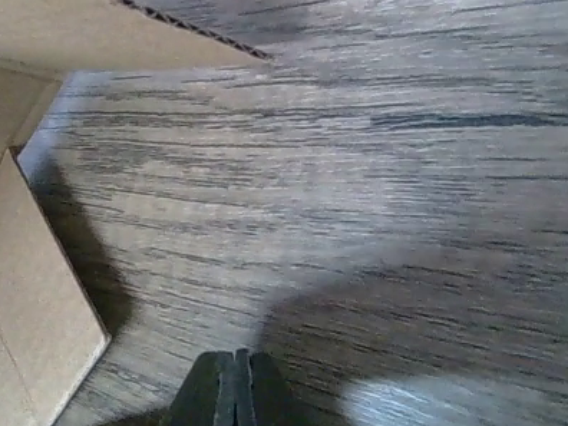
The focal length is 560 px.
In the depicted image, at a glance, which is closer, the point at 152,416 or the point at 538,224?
the point at 538,224

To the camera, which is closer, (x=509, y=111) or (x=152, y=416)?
(x=509, y=111)

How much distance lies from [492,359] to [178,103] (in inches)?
2.82

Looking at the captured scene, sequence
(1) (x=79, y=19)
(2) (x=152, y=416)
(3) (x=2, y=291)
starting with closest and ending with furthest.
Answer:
(1) (x=79, y=19) < (2) (x=152, y=416) < (3) (x=2, y=291)

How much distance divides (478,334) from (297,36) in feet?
0.181

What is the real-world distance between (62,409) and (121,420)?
18 mm

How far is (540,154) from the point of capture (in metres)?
0.077

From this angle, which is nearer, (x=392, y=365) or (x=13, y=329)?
(x=392, y=365)

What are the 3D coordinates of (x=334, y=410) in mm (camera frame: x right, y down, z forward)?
(8, 32, 93)

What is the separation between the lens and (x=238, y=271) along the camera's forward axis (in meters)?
0.103

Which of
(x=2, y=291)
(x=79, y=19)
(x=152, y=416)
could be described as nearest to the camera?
(x=79, y=19)

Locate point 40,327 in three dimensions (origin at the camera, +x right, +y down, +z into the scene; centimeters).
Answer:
(-5.7, 2.7, 12.8)

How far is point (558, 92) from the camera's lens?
7.5 centimetres

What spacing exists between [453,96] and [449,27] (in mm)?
10

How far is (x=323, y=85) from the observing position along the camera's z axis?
93 mm

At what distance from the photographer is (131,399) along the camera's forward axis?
0.389 ft

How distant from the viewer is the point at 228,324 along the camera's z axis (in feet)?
0.343

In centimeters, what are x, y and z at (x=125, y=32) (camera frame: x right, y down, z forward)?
(-2.3, -2.7, 8.0)

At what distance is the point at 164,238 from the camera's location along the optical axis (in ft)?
0.371

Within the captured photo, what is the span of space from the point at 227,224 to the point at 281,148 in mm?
18

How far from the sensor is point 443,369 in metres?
0.084

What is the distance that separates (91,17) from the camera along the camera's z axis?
0.239ft
